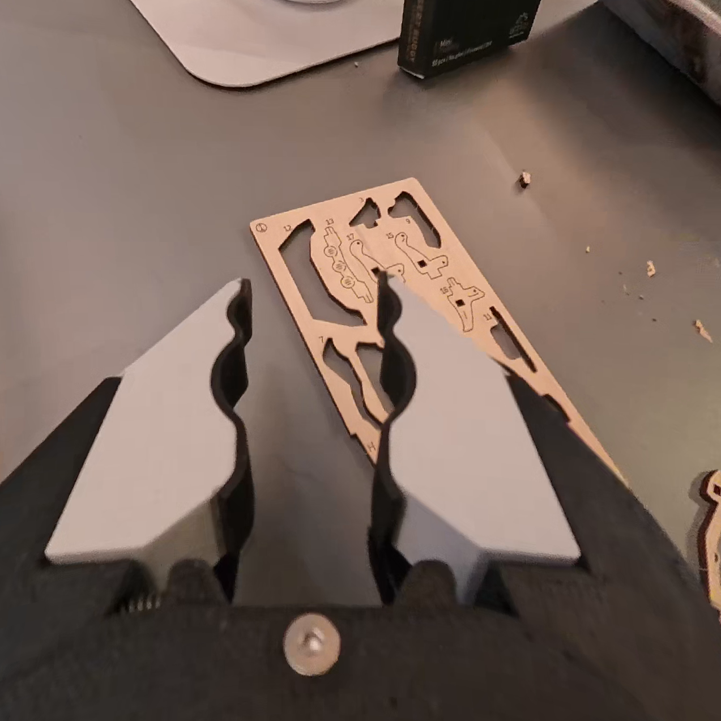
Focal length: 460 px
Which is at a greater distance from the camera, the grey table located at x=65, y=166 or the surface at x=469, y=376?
grey table located at x=65, y=166
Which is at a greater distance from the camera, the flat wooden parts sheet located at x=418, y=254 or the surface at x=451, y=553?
flat wooden parts sheet located at x=418, y=254
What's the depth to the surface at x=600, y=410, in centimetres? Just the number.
20.4
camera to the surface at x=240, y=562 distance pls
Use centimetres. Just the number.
15.1
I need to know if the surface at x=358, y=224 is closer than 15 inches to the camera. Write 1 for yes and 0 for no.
1
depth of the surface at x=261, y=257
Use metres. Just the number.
0.196
